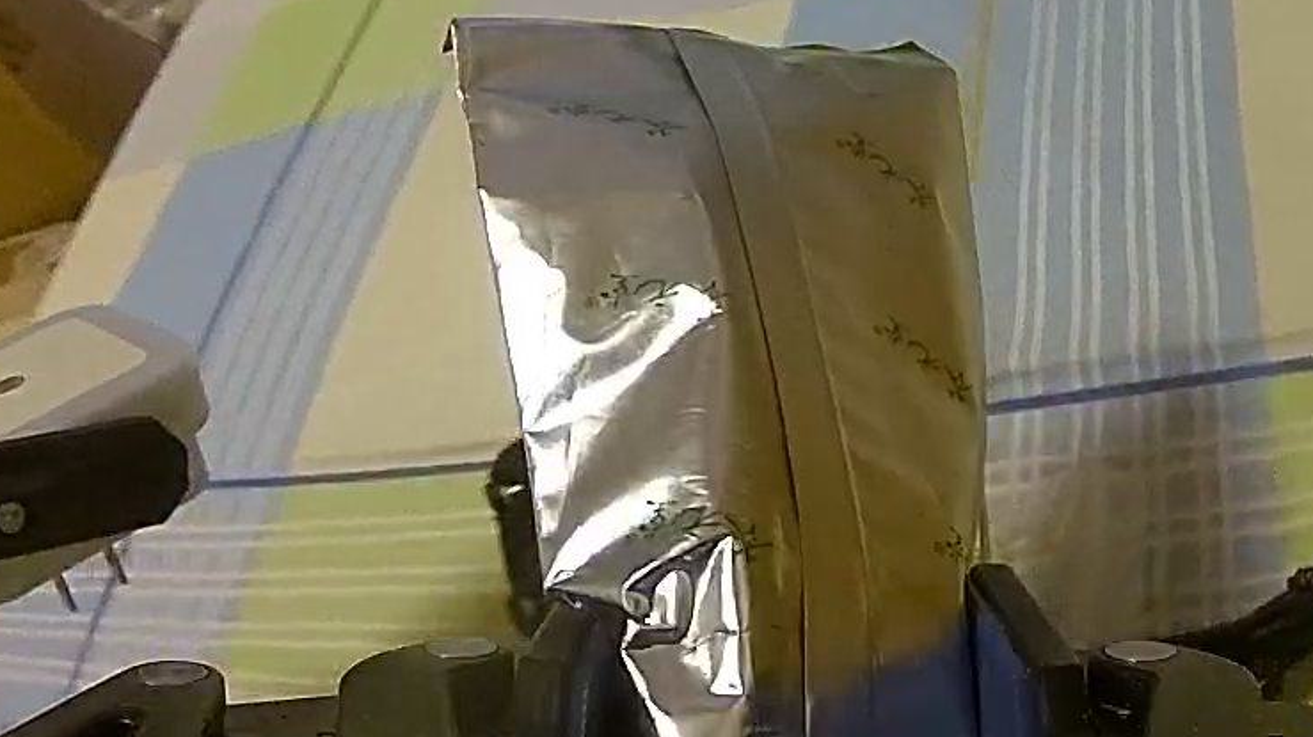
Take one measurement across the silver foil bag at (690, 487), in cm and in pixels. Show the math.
Actual size ≈ 4.5 cm
Endpoints: (534, 497), (981, 471)
Size in pixels = √((981 - 534)² + (497 - 471)²) = 448 px
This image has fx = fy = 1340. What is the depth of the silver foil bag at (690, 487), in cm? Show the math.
Distance = focal length × actual size / size in pixels = 1340 × 4.5 / 448 = 13.5 cm
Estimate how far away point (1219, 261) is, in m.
0.312
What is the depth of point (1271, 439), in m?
0.278
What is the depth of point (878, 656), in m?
0.126
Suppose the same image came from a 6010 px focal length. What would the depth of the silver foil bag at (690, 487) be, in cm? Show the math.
Distance = focal length × actual size / size in pixels = 6010 × 4.5 / 448 = 60.4 cm
